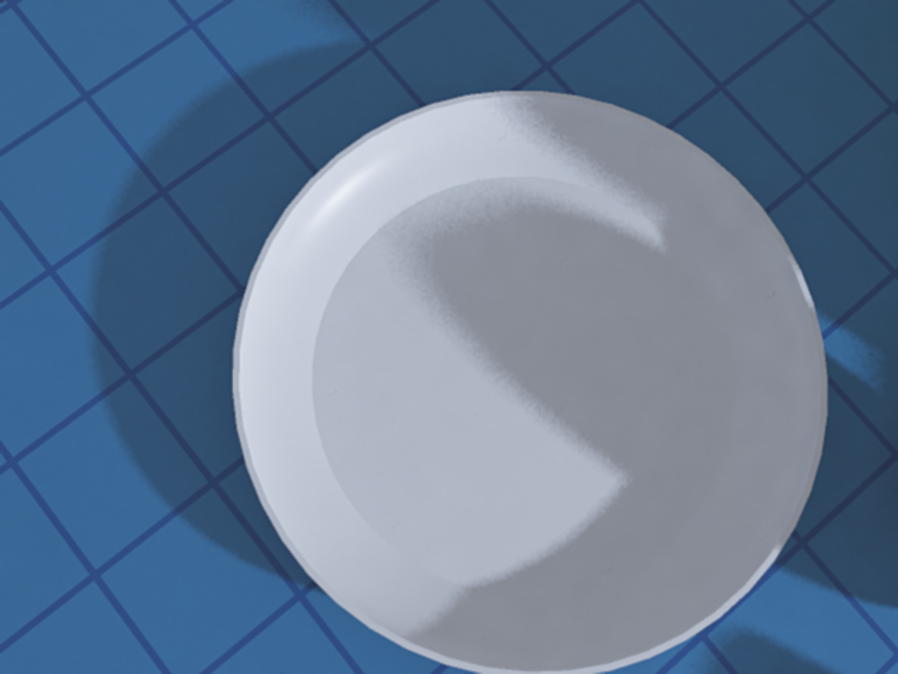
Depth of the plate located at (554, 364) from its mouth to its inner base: 0.020 m
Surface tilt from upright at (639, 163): 54 degrees
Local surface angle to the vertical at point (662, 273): 90 degrees
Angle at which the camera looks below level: 76 degrees
